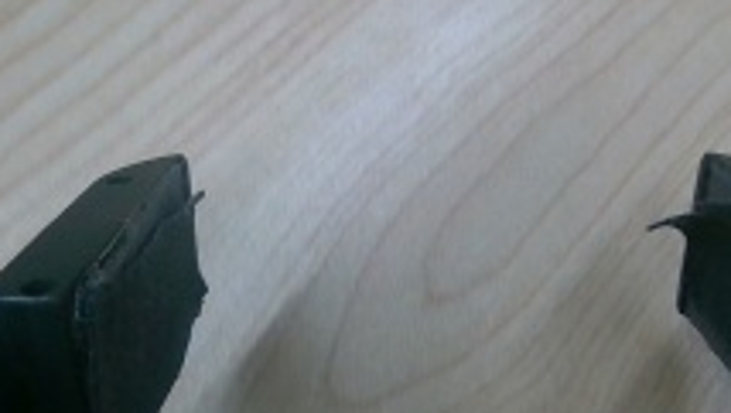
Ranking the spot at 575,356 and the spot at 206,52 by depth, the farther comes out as the spot at 206,52.
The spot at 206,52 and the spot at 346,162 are 3.6 centimetres apart.
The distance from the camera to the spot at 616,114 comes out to 12.6 centimetres.
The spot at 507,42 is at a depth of 13.5 centimetres.
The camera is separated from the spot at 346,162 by 12.8 centimetres.
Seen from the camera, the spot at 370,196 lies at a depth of 12.5 centimetres.
